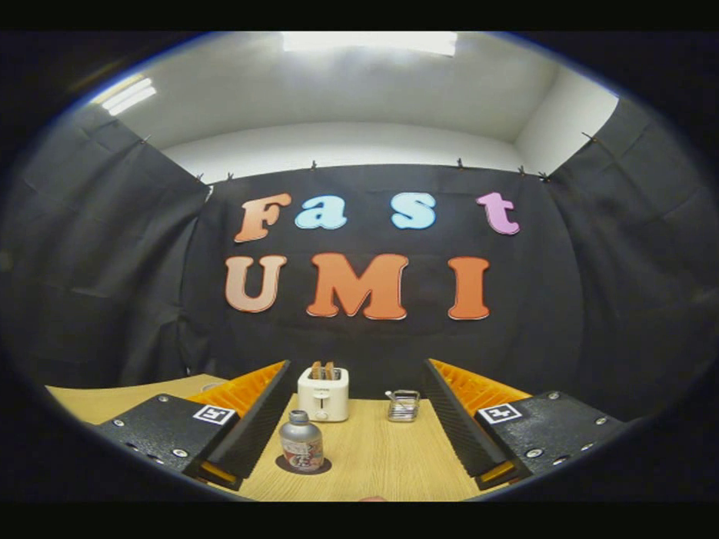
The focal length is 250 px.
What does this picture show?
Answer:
A wide-angle view past two gripper fingers shows a wooden table with a toaster, a bottle and a metal rack-like item, in front of a black curtain with colorful letters on it.
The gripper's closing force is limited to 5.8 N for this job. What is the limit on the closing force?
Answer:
5.8 N
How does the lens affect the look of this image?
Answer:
The image has strong fisheye distortion, with dark, rounded edges around the view.
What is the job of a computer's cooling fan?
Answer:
It moves air to carry heat away from the components so they don't overheat.
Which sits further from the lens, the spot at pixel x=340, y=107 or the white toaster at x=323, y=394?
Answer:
the spot at pixel x=340, y=107
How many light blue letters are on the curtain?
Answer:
Two
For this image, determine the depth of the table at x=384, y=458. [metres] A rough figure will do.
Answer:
0.39 m
